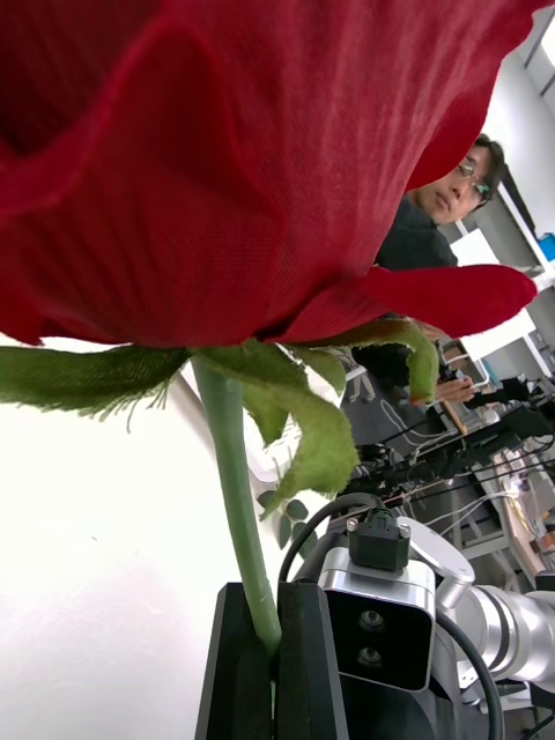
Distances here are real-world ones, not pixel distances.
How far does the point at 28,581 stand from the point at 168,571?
0.150m

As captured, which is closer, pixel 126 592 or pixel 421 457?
pixel 126 592

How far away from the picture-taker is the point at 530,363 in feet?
13.469

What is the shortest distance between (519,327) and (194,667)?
3224 millimetres

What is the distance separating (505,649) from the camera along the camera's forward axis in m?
0.325

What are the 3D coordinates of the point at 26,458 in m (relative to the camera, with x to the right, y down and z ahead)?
(-0.228, 0.081, 0.413)

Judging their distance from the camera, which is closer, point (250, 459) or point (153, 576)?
point (153, 576)

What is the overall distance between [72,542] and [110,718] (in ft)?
0.470

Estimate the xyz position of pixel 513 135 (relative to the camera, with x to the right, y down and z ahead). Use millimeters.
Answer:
(2126, -2090, 3991)

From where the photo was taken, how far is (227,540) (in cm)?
57.7

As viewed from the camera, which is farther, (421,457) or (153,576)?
(421,457)

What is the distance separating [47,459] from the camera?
43.0cm

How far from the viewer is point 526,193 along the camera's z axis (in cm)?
403.3

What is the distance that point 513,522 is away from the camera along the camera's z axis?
2.500 m

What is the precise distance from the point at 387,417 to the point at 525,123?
286.7 centimetres

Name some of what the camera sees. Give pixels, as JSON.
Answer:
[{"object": "green stem", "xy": [237, 487]}]

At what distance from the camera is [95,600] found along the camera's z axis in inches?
15.76

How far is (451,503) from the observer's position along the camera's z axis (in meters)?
3.715
